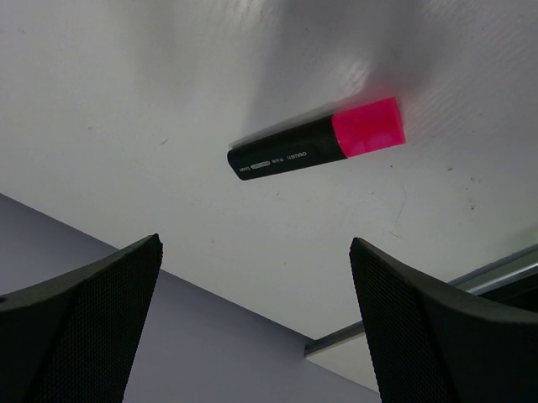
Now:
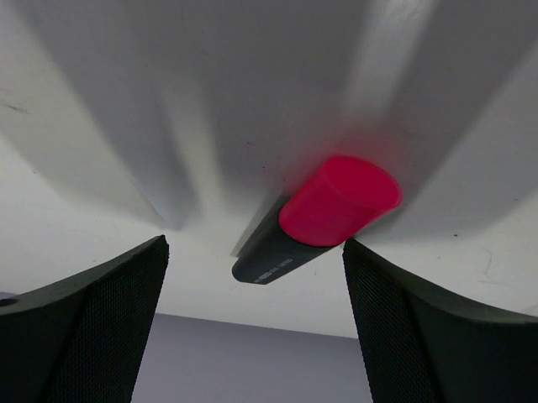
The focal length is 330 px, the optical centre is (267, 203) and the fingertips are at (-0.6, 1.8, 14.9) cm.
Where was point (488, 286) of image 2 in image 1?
[394, 240]
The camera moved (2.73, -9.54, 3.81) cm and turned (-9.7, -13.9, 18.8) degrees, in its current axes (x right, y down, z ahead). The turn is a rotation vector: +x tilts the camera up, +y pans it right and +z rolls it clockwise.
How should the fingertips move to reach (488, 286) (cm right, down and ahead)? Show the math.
Same point in image 1: (394, 240)
Lens distortion: small
Corrected for the turn = (394, 240) rotated by (9.7, 13.9, -18.8) degrees = (494, 122)
Disparity in y = 122 - 286 = -164 px
Pixels from centre = 122 - 203 = -81 px
Depth = (focal length * move down - pixels from centre * move ahead) / disparity = (330 * (-9.54) - (-81) * 3.81) / (-164) = (-3148.2 - (-308.61)) / (-164) = -2839.59 / (-164) = 17.3 cm
Right of the camera: about 11.8 cm
Down from the camera: about 4.4 cm
From the fingertips = (right, down, depth) - fingertips = (11.8, 4.4, 17.3) - (-0.6, 1.8, 14.9) = (12.4, 2.6, 2.4) cm
Would closing now pinch that exact spot? no
